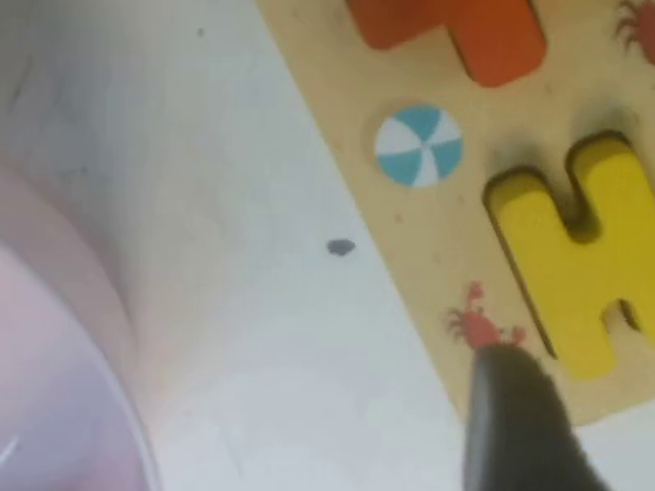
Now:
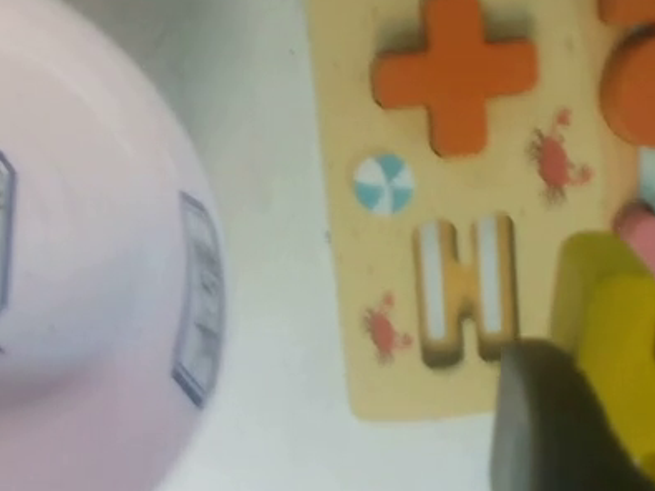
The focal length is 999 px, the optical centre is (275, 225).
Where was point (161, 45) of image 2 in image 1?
[24, 74]
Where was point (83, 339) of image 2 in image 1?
[67, 453]
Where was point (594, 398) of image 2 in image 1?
on the gripper
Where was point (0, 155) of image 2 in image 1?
out of view
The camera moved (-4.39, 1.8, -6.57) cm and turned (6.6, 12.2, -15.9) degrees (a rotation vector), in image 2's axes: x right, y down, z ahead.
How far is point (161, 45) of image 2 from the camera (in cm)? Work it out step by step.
In image 1: (24, 74)
Lens distortion: small
With the camera's turn undone = (24, 74) rotated by (-6.6, -12.2, 15.9) degrees = (-170, 85)
Disparity in x = -170 − 161 = -331 px
Pixels from centre = -170 − 275 = -445 px
Depth = (focal length × move right − pixels from centre × move ahead) / disparity = (999 × (-4.39) − (-445) × (-6.57)) / (-331) = (-4385.61 − 2923.65) / (-331) = -7309.26 / (-331) = 22.1 cm
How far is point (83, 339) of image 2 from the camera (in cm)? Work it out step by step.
In image 1: (67, 453)
Lens distortion: small
With the camera's turn undone = (67, 453) rotated by (-6.6, -12.2, 15.9) degrees = (-257, 495)
Disparity in x = -257 − 83 = -340 px
Pixels from centre = -257 − 275 = -532 px
Depth = (focal length × move right − pixels from centre × move ahead) / disparity = (999 × (-4.39) − (-532) × (-6.57)) / (-340) = (-4385.61 − 3495.24) / (-340) = -7880.85 / (-340) = 23.2 cm
